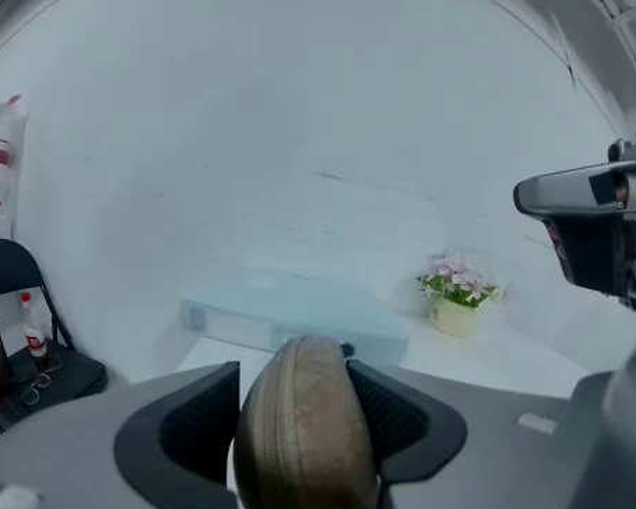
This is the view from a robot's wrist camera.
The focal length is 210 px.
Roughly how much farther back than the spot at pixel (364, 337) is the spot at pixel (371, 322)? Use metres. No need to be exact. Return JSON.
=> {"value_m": 0.04}
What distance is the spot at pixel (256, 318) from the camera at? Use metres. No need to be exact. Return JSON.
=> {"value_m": 0.25}
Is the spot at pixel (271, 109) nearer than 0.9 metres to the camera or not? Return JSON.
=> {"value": true}
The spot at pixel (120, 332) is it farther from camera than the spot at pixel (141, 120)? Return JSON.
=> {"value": true}
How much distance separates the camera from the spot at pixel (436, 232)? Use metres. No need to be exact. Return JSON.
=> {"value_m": 0.53}
